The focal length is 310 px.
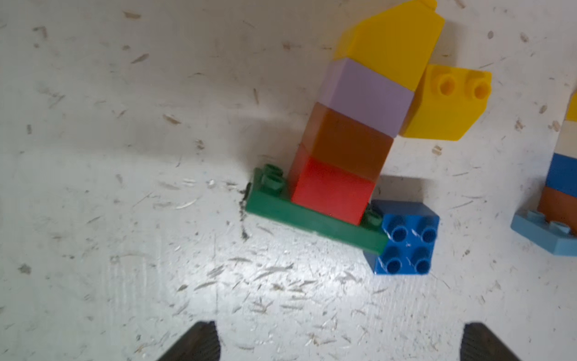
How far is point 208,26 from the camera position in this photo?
135mm

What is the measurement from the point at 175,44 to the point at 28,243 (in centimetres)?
10.4

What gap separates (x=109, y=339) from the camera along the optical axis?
173 mm

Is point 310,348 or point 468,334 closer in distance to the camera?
point 468,334

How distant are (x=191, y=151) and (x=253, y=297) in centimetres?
7.9

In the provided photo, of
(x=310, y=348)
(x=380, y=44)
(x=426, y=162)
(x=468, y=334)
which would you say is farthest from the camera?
(x=310, y=348)

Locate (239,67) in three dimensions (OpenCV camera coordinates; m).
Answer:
(-0.021, -0.047, 0.140)

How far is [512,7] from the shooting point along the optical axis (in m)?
0.14

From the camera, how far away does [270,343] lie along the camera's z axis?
18.1 centimetres

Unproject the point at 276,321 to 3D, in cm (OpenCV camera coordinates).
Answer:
(-0.5, 7.3, 17.8)

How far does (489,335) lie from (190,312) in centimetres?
14.2

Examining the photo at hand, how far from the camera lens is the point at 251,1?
0.13 m

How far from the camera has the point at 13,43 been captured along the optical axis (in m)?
0.14

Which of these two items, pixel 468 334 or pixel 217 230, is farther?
pixel 217 230

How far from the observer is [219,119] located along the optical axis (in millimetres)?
146

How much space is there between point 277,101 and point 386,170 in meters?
0.07

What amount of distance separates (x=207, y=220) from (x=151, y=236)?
26 mm

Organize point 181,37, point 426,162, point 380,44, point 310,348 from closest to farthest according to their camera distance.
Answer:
1. point 380,44
2. point 181,37
3. point 426,162
4. point 310,348

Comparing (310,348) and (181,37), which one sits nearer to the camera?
(181,37)

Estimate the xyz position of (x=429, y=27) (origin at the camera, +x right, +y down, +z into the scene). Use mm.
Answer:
(55, -56, 111)

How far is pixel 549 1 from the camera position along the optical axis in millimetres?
136

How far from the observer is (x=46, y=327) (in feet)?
0.55

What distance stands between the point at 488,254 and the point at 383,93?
0.426 ft
